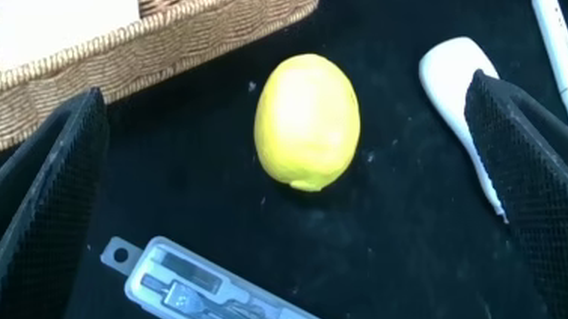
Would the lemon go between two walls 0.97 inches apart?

Nope

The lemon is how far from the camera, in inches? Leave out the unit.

10

